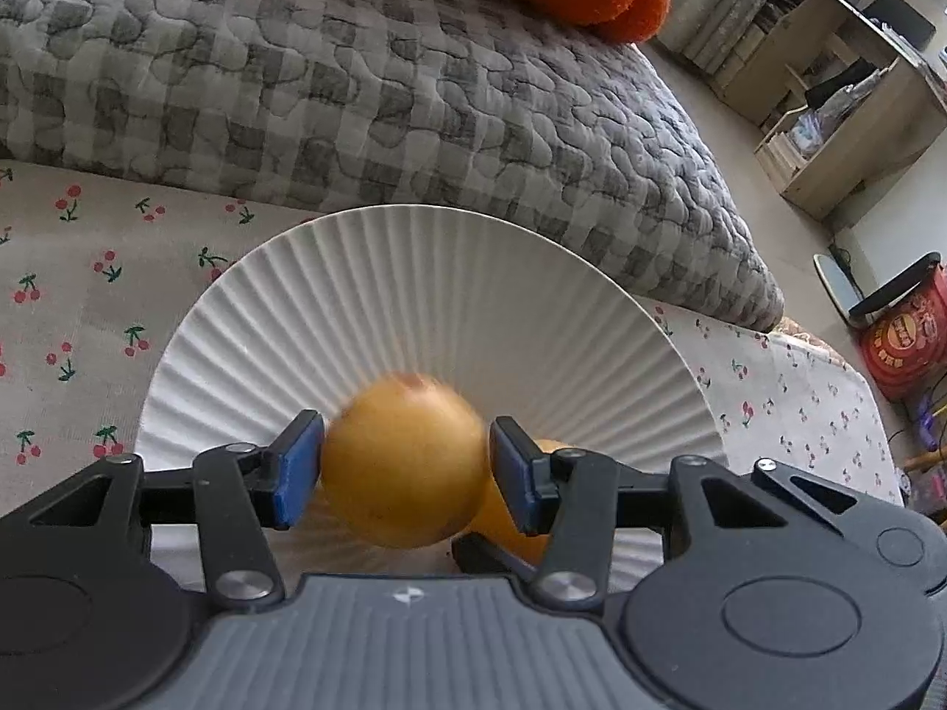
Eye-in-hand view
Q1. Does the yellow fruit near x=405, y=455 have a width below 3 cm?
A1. No.

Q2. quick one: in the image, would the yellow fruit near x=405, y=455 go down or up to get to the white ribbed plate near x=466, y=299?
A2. up

